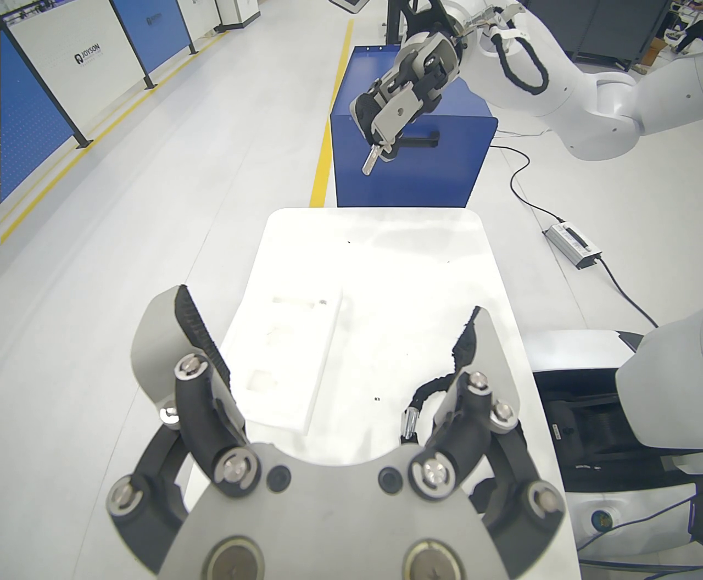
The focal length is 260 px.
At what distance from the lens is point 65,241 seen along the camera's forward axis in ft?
5.577

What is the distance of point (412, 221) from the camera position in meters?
0.720

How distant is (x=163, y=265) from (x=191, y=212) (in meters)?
0.449

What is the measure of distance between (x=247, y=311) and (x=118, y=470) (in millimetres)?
1023

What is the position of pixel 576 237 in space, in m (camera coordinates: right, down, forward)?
(1.279, -0.307, 1.329)

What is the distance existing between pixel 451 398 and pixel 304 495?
5.5cm

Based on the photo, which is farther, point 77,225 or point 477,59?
point 77,225

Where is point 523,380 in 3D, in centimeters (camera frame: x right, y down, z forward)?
(34.3, 15.7, 46.9)

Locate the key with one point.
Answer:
(371, 159)

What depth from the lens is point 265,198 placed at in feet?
5.812

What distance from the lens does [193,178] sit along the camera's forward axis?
197.6 centimetres

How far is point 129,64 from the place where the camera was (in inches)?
112.26

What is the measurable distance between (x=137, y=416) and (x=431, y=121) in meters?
1.497

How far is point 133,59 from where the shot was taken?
2.890 m

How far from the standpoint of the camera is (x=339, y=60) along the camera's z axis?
10.179ft

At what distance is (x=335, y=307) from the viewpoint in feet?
1.783

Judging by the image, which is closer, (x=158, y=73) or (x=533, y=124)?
(x=533, y=124)

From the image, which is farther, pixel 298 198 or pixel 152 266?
pixel 298 198
